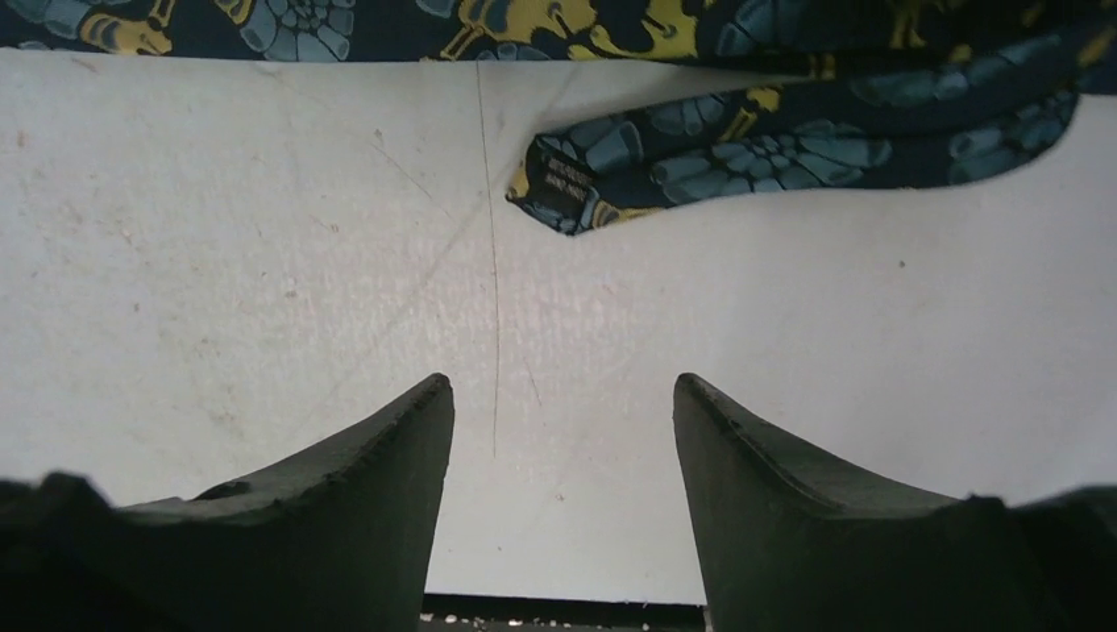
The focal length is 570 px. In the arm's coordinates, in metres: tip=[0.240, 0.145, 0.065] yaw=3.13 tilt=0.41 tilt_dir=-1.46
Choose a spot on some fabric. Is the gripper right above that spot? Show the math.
Fabric: pixel (921, 92)
Spot straight below the gripper: (571, 290)
Offset right in the image ≈ 0.083 m
Offset up in the image ≈ 0.070 m
Image right, in the arm's axes = (cos(yaw), sin(yaw)) = (cos(3.13), sin(3.13)) = (-1.000, 0.012)
Image up, in the arm's axes = (-sin(yaw), cos(yaw)) = (-0.012, -1.000)
Move = offset right × image right + offset up × image up = 0.083 × (-1.000, 0.012) + 0.070 × (-0.012, -1.000) = (-0.084, -0.069) m
New position = tip + move = (0.240, 0.145) + (-0.084, -0.069) = (0.156, 0.076) m
Distance to move = √((-0.084)² + (-0.069)²) = 0.109 m
Lined up (within 0.02 m)? 0.109 ≥ 0.02, so no
